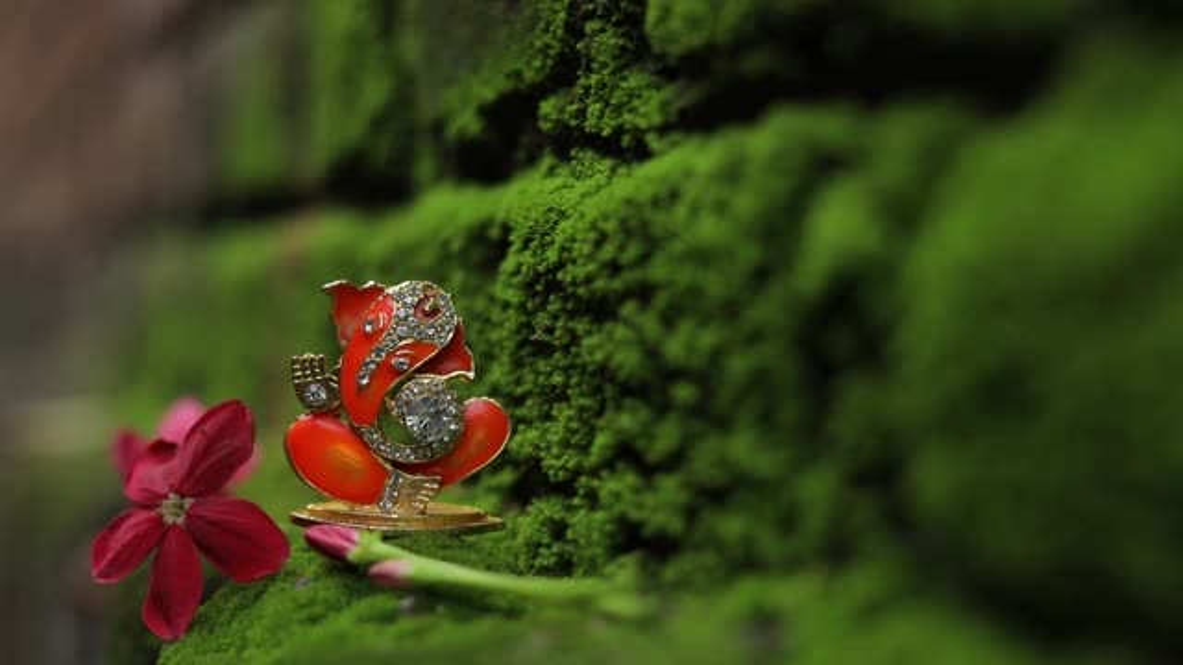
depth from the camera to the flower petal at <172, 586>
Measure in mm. 408 millimetres.
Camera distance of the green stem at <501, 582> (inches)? The depth is 14.4 inches.
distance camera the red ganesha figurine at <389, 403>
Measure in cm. 40.7 centimetres, roughly.
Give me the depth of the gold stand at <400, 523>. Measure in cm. Somewhere near 40.1 centimetres.
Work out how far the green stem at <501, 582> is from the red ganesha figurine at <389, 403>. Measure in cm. approx 5.5 centimetres
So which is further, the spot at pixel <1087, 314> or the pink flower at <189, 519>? It's the pink flower at <189, 519>.
